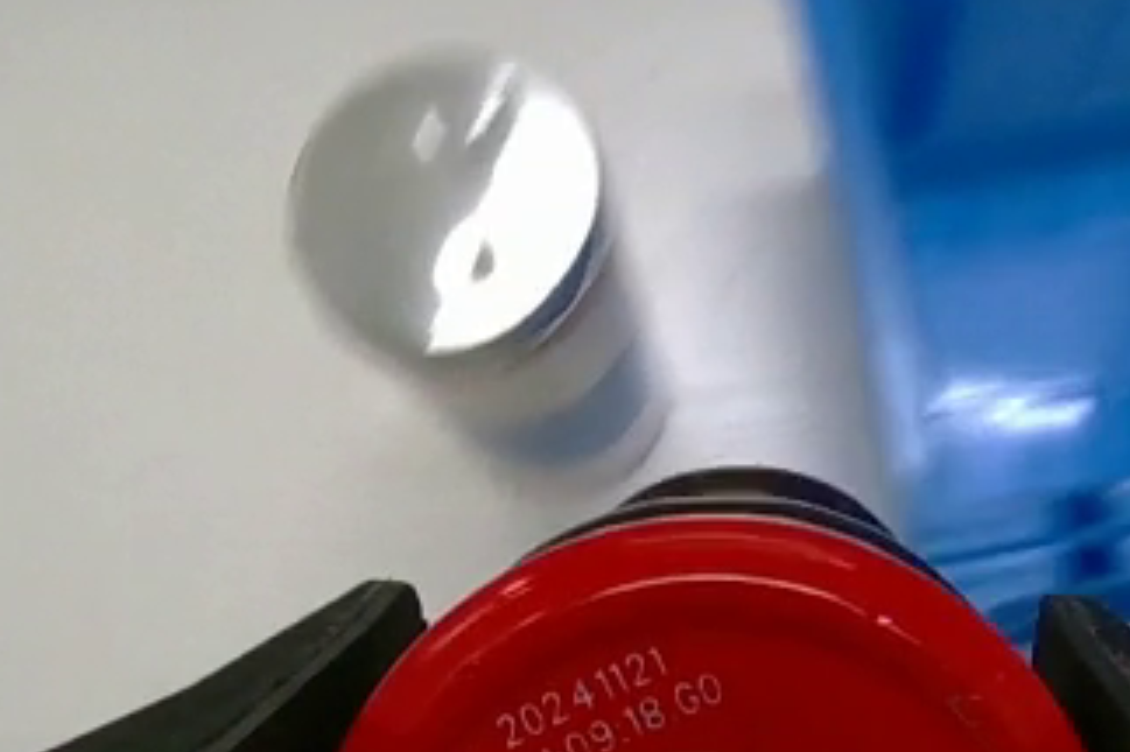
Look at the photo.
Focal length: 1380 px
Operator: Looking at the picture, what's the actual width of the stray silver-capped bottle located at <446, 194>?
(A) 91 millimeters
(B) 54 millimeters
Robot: (B) 54 millimeters
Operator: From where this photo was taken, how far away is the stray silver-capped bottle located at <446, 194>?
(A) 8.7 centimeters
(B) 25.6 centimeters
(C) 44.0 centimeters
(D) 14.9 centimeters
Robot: (B) 25.6 centimeters
